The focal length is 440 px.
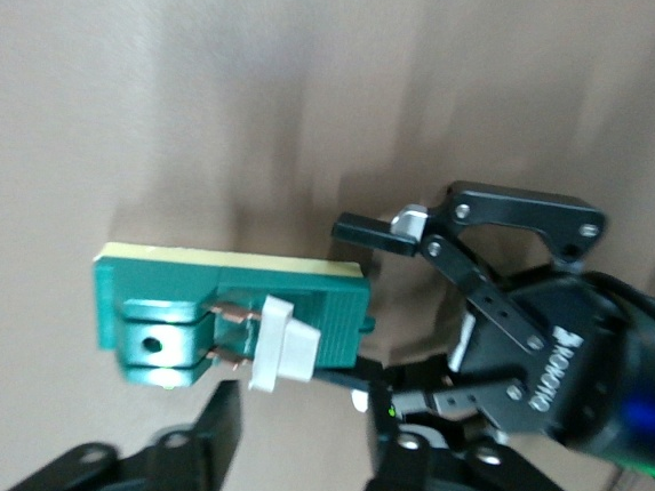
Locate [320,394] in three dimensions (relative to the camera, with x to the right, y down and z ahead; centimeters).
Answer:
(-0.4, 8.5, 25.0)

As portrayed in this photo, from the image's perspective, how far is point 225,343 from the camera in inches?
7.61

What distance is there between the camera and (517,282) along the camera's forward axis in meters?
0.18

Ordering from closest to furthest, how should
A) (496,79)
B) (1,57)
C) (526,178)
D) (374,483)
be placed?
(374,483)
(1,57)
(496,79)
(526,178)

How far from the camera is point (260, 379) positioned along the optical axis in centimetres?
18.7

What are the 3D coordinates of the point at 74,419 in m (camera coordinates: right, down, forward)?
(-0.137, 0.094, 0.234)

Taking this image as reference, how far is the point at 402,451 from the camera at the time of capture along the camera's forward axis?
0.364 feet

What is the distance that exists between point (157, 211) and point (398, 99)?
4.60 inches

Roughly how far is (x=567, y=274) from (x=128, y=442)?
241mm

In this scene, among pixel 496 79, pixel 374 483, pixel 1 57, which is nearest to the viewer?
pixel 374 483

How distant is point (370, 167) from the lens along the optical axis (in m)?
0.20

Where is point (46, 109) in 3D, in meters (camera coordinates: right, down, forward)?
(-0.112, -0.054, 0.174)

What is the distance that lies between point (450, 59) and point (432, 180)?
53mm

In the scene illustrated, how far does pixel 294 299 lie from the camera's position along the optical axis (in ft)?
0.63

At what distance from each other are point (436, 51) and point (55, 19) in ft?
0.49

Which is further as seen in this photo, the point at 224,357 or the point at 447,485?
the point at 224,357

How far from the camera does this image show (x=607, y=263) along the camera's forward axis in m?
0.24

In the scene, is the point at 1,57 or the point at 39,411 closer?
the point at 1,57

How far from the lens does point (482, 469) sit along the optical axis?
10.1cm

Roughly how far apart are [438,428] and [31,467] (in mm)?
226

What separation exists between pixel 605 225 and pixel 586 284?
2.6cm

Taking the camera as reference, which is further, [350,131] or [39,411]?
[39,411]

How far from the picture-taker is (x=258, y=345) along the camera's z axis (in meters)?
0.18
